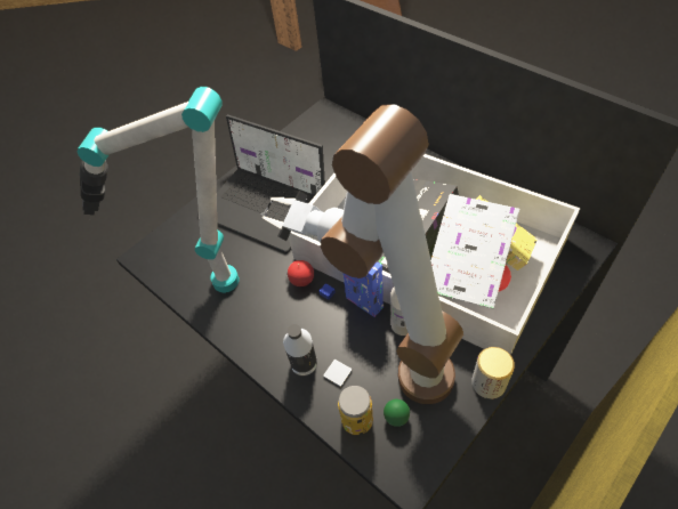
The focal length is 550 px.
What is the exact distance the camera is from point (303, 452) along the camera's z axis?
2046 mm

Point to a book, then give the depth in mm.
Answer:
(473, 249), 1280 mm

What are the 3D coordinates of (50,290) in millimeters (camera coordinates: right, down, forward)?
(-1378, 172, 2594)

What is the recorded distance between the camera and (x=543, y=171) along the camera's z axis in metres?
1.45

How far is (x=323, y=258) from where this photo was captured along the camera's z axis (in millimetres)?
1377

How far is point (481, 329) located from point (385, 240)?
473 mm

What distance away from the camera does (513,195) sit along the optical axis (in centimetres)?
142.0

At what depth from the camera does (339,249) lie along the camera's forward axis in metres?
0.89

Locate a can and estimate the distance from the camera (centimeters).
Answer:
(492, 372), 111.9 centimeters

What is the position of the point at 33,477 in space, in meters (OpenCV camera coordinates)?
(-1.169, 0.854, 2.067)

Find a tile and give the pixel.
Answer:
[337, 372]

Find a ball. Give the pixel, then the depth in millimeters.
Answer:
[396,412], 1141 millimeters

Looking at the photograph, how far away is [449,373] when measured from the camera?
3.950ft

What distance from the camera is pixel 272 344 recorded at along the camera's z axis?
1.32 m

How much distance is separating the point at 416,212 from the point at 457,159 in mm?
882

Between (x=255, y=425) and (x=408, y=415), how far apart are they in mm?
1130

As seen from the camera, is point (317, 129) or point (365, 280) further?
point (317, 129)

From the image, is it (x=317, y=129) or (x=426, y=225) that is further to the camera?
(x=317, y=129)

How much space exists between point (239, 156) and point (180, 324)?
1074 millimetres

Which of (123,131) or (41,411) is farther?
(41,411)

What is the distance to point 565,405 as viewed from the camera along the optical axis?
2075 millimetres
